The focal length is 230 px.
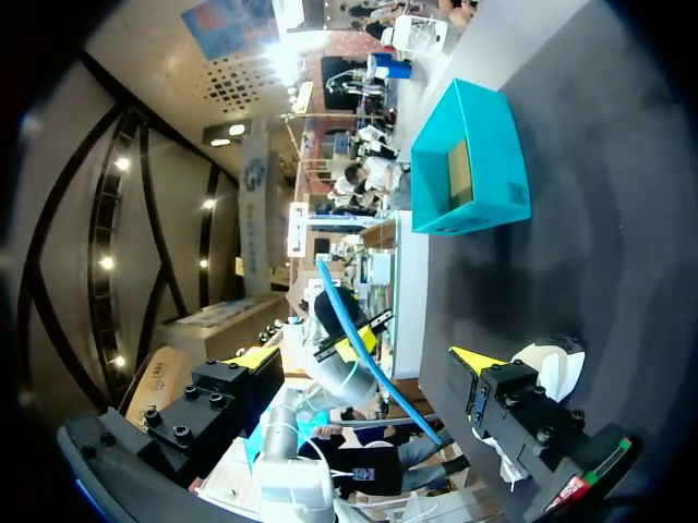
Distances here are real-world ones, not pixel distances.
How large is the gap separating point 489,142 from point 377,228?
118.8 cm

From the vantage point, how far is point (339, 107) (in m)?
5.37

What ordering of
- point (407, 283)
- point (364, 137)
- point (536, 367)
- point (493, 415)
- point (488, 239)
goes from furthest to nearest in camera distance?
point (364, 137) → point (407, 283) → point (488, 239) → point (536, 367) → point (493, 415)

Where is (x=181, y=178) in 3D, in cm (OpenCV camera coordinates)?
(-476.3, -233.8, 419.7)

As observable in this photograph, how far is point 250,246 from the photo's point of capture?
6392 millimetres

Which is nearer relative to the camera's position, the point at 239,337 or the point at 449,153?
the point at 449,153

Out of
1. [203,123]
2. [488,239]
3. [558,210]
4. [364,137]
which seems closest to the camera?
[558,210]

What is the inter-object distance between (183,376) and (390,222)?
4.97 meters

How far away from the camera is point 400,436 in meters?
1.82

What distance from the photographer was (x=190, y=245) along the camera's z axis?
483.8 cm

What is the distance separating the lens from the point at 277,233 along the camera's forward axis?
21.840 ft

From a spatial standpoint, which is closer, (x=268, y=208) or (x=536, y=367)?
(x=536, y=367)

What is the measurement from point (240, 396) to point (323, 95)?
22.805 feet

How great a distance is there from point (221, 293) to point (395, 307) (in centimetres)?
675.9

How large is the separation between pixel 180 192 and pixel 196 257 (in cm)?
188.0

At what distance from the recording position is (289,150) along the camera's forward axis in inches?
229.29

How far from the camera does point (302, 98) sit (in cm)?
463.7

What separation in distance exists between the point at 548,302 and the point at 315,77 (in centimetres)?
682.3

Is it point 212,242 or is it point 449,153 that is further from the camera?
point 212,242

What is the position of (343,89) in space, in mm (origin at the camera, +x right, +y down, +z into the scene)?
(-601, -4864, 4858)

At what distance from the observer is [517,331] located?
1.241ft

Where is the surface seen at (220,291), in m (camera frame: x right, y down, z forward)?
(-4.521, 0.735, 6.164)

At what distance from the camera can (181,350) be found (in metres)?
3.70
